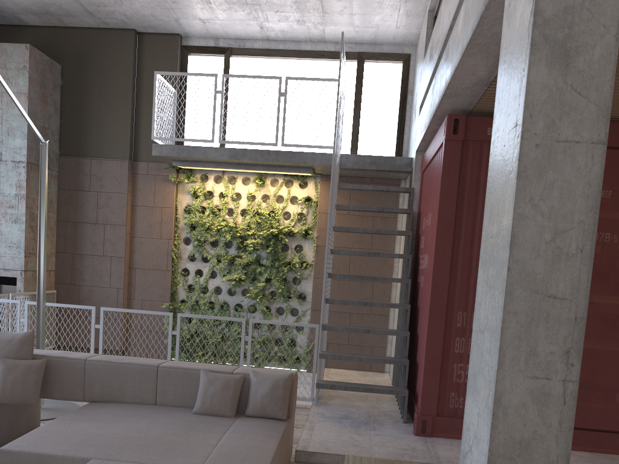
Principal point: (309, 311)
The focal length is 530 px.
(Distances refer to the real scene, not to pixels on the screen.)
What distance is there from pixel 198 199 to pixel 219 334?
7.21 ft

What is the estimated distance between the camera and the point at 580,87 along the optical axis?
209 cm

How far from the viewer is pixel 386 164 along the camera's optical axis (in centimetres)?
724

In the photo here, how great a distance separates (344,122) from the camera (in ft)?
27.0

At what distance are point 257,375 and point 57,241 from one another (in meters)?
5.86

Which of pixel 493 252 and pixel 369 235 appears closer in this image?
pixel 493 252

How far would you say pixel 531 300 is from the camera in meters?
2.17

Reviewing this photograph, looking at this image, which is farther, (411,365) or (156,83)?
(156,83)

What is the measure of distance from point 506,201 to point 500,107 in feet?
1.80

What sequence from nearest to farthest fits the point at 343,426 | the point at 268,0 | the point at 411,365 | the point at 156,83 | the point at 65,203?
the point at 343,426, the point at 411,365, the point at 268,0, the point at 156,83, the point at 65,203

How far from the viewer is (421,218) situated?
21.8 feet

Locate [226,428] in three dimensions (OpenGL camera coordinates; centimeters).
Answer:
(-60, -85, -388)

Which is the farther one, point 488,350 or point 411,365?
point 411,365

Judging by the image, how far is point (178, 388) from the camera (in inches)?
170

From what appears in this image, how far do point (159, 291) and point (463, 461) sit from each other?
22.2 feet

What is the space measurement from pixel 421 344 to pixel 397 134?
13.0 ft

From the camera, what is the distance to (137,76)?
8330 millimetres

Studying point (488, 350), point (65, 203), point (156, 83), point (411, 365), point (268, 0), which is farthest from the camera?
point (65, 203)

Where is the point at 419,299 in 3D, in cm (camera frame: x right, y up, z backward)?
(128, 14, -613)

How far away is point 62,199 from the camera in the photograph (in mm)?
8463

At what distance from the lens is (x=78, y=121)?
8350 mm

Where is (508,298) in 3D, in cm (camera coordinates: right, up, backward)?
(82, 6, -218)

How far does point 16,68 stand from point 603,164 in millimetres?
8144
